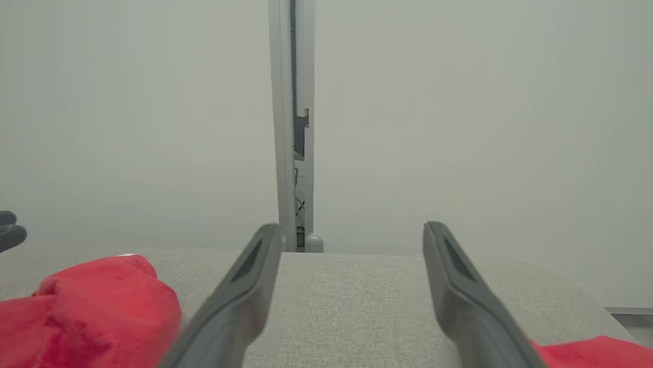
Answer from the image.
Query: Pixel (636, 92) further away than pixel (533, 289)?
[1] No
[2] Yes
Result: 2
Query: How far back from the lens is pixel (372, 141)?
[1] 66.7 cm
[2] 135.1 cm
Result: 1
Query: From the camera's point of view, which is nearer: pixel (652, 231) or pixel (373, 321)?
[1] pixel (373, 321)
[2] pixel (652, 231)
Result: 1
Query: Give me the range from the camera to pixel (305, 74).
[1] 64.5 cm
[2] 250.0 cm
[3] 127.0 cm
Result: 1
Query: Estimate the real-world distance between pixel (507, 224) and pixel (636, 92).
[1] 32.4 cm
[2] 69.2 cm
Result: 1
